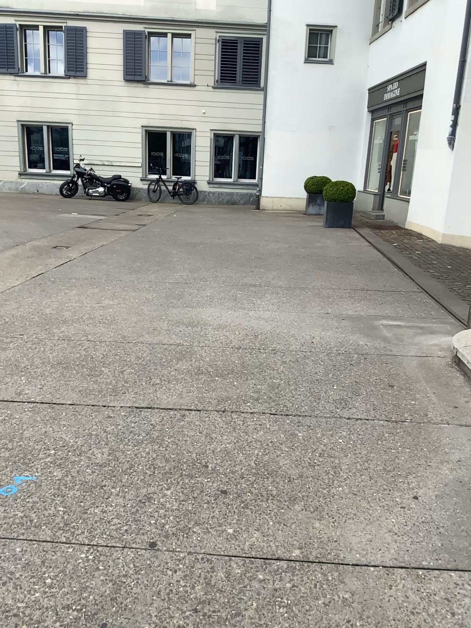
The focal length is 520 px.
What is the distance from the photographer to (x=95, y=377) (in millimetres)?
3432

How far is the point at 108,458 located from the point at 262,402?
40.6 inches

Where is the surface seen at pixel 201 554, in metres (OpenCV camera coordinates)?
(-0.12, 0.91, 1.93)

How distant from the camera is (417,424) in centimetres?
293

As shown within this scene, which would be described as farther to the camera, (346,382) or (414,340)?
(414,340)

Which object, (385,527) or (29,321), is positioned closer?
(385,527)

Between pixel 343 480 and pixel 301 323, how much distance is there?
235 centimetres

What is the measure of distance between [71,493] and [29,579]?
18.8 inches

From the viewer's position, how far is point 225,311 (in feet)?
16.1

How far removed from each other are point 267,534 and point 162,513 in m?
0.44

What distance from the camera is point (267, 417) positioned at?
2.98 m

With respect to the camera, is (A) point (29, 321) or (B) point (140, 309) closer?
(A) point (29, 321)

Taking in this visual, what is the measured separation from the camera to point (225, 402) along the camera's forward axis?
10.4 feet

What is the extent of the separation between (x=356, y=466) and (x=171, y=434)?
3.13 feet

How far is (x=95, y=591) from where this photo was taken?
1752 millimetres

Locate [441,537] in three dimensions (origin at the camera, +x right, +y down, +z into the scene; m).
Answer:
(0.81, 0.90, 2.05)

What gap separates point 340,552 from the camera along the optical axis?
6.40ft

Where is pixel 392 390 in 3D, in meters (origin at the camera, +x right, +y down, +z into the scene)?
(1.02, 0.54, 3.38)

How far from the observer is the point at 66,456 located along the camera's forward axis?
2518 millimetres

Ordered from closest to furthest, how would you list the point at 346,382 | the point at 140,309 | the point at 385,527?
the point at 385,527, the point at 346,382, the point at 140,309

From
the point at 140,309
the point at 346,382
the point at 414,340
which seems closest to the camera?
the point at 346,382

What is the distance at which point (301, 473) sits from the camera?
2.44 meters

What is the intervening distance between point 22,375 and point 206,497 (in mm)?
1796
